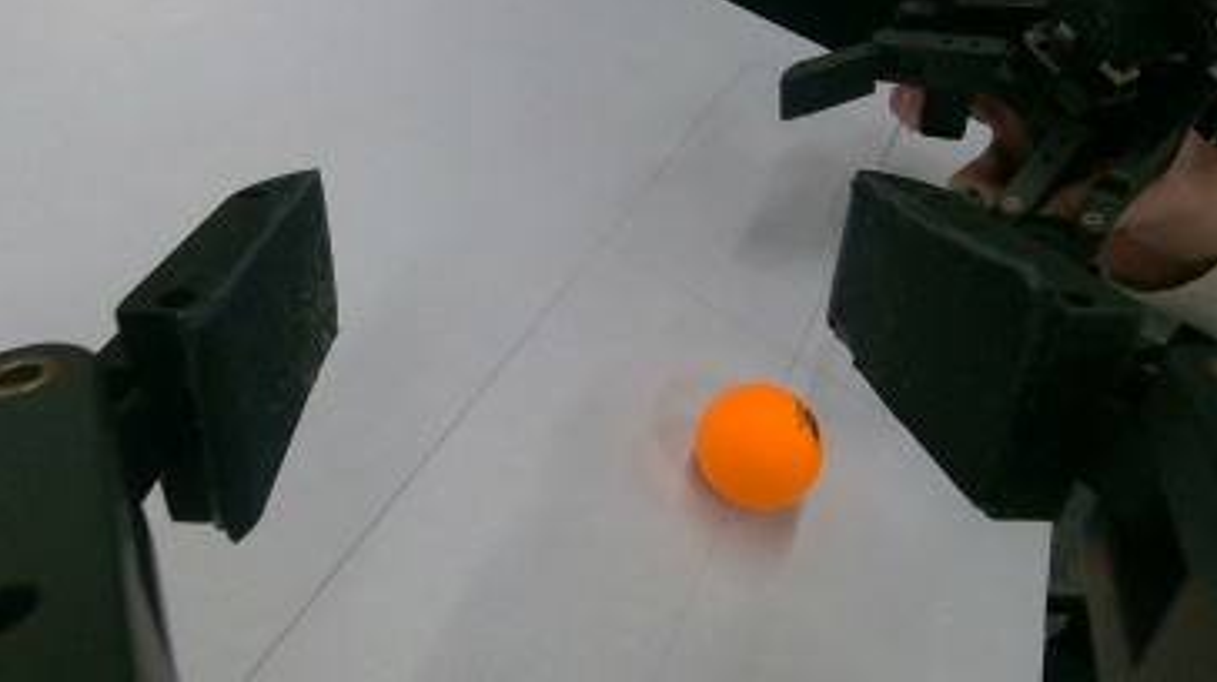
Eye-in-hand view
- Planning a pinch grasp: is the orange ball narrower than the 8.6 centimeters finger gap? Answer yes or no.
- yes
